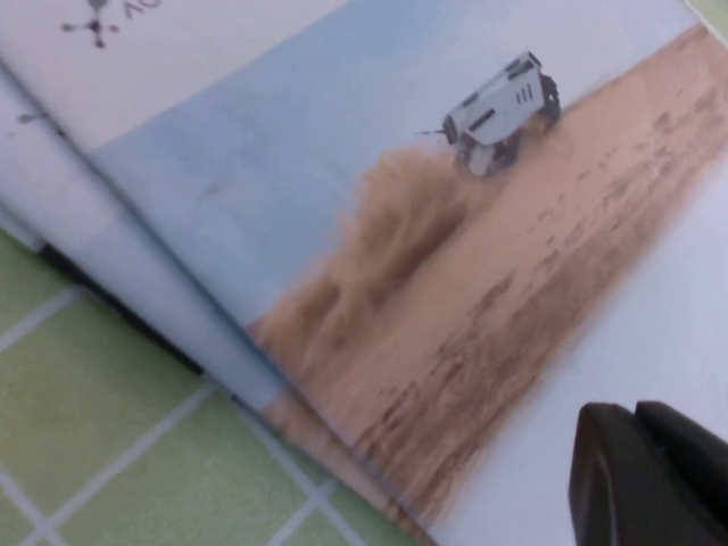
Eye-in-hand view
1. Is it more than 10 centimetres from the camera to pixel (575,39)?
Yes.
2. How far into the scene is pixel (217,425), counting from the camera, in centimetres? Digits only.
18.0
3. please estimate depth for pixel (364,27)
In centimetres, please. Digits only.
23.5
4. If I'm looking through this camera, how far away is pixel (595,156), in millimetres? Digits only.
246
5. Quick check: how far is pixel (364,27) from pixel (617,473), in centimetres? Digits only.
18.7
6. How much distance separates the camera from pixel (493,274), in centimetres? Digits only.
21.6
